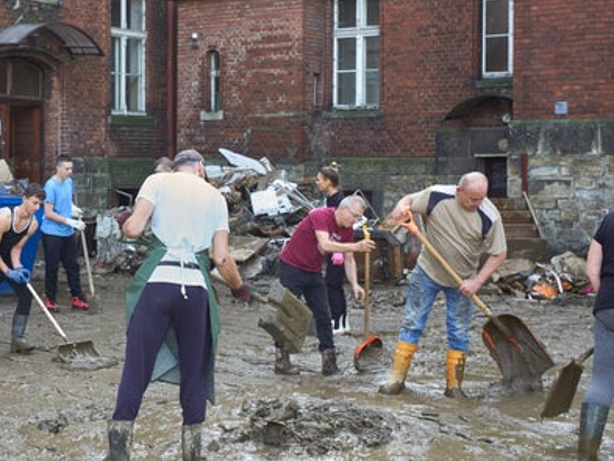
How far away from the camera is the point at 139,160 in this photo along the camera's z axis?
71.9ft

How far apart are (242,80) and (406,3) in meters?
3.25

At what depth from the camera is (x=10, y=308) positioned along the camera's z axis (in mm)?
13606

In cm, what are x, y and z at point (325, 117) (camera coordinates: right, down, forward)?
(33, -198, 2110)

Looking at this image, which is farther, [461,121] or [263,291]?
[461,121]

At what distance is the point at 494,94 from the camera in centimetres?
1939

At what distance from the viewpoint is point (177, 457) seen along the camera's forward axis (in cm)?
694

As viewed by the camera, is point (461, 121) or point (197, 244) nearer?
point (197, 244)

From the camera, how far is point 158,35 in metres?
22.5

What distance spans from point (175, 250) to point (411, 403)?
9.32 feet

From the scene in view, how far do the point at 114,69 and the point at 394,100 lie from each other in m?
5.24

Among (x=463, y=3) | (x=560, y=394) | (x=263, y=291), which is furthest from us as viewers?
(x=463, y=3)

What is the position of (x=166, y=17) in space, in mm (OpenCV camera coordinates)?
(-2671, -4045, 22543)

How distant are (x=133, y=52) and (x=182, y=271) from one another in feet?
54.0

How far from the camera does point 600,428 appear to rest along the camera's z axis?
22.8 ft

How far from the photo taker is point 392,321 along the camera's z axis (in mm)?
13391

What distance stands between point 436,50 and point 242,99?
12.0 ft

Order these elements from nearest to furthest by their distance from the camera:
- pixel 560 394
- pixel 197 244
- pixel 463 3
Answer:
1. pixel 197 244
2. pixel 560 394
3. pixel 463 3

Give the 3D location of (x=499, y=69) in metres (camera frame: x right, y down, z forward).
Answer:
(3.12, -2.62, 19.70)

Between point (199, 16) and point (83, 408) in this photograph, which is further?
point (199, 16)

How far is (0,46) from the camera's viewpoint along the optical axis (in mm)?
18247

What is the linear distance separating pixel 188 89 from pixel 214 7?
5.34 feet

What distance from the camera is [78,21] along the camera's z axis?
20113mm
